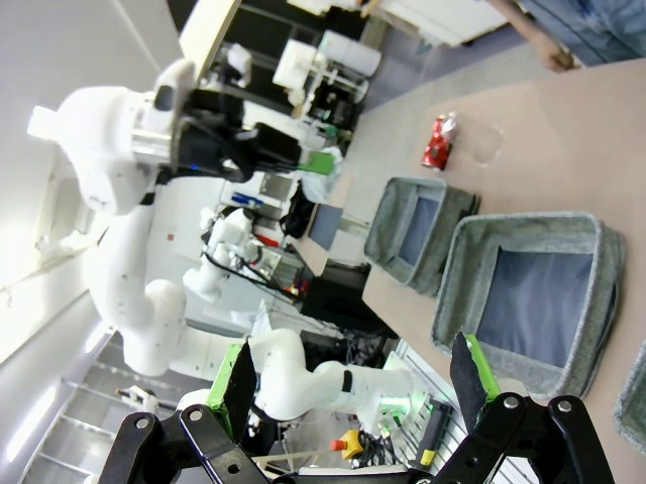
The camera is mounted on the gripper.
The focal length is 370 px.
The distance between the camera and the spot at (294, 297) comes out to two hundred eight centimetres.
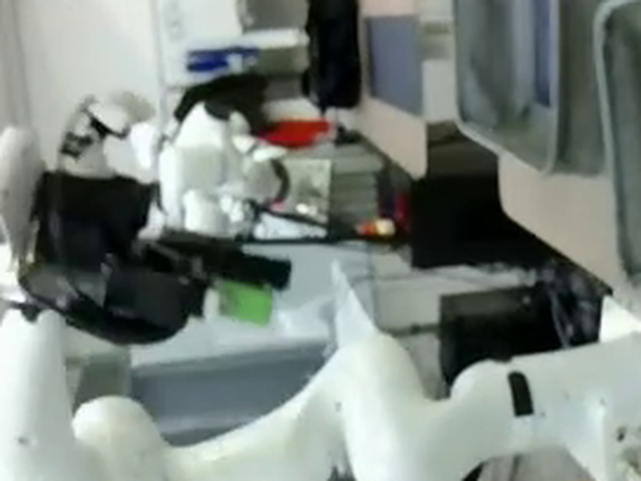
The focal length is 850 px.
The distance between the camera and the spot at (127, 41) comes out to six hundred thirty-two centimetres.
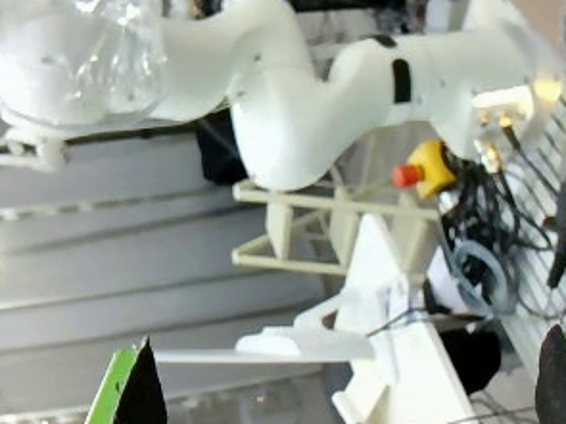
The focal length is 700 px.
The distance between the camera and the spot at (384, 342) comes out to one hundred eighteen centimetres.
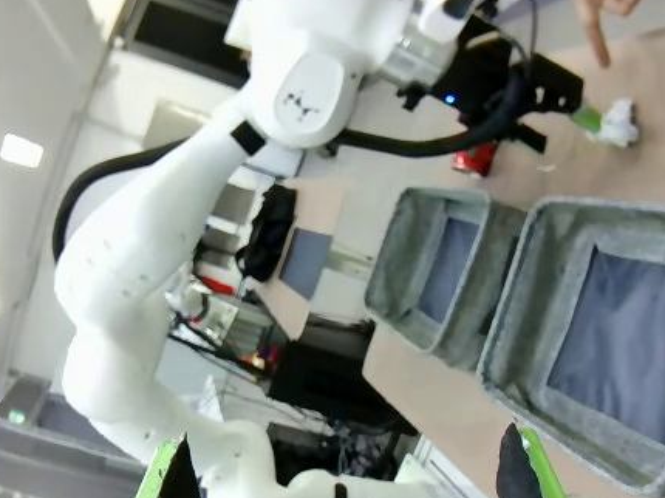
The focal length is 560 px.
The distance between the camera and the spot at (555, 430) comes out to fifty-one centimetres.
